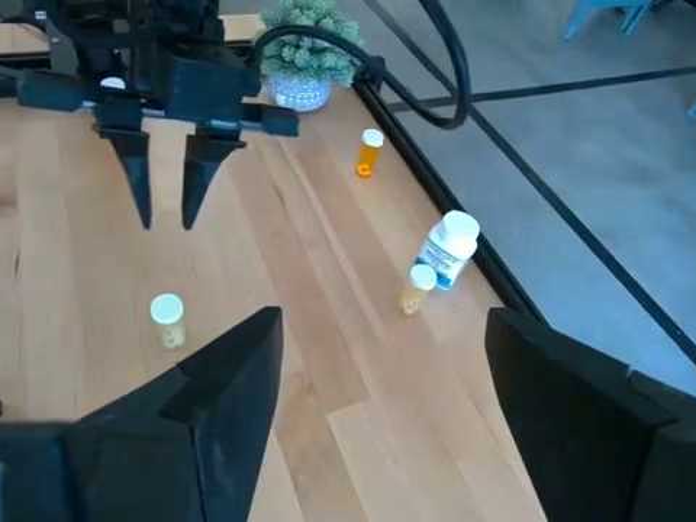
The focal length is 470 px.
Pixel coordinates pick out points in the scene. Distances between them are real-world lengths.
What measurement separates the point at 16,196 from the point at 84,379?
0.25 meters

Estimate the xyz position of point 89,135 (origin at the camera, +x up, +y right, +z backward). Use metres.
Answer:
(0.161, -0.332, -0.585)

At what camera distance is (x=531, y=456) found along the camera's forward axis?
0.09 m

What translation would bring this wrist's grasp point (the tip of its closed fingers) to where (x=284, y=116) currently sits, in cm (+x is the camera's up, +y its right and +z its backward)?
(12.6, -5.5, -24.1)

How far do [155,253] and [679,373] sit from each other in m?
1.68

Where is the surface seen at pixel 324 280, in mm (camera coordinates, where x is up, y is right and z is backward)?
(-21, -27, -515)

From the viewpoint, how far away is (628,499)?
65 mm

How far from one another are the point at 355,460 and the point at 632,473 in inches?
14.43

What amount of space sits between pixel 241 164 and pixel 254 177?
2.9 centimetres

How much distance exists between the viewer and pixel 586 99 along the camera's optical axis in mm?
2546

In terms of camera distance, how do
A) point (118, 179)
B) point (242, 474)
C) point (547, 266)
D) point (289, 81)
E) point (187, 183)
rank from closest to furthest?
point (242, 474) < point (187, 183) < point (118, 179) < point (289, 81) < point (547, 266)

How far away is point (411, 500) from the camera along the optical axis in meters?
0.39

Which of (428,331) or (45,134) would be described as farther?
(45,134)

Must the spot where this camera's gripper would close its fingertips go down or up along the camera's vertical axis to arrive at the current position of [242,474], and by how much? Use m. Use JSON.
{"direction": "down", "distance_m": 0.018}

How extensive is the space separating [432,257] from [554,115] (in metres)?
2.22

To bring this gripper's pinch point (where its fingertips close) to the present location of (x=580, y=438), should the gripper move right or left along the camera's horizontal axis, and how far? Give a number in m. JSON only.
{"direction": "right", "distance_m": 0.030}

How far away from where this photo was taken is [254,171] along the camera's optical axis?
0.60 metres

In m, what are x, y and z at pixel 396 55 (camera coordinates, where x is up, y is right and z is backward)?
(1.097, 0.258, -2.494)

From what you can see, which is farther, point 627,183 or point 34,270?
point 627,183

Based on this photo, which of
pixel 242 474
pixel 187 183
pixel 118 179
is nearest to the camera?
pixel 242 474

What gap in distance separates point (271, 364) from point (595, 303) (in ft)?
5.83

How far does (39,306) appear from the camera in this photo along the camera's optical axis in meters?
0.43

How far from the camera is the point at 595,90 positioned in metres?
2.63

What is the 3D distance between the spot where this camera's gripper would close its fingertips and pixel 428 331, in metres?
0.40

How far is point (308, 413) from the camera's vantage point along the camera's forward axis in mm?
419

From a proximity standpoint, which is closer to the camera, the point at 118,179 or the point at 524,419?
the point at 524,419

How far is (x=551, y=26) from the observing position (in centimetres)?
307.3
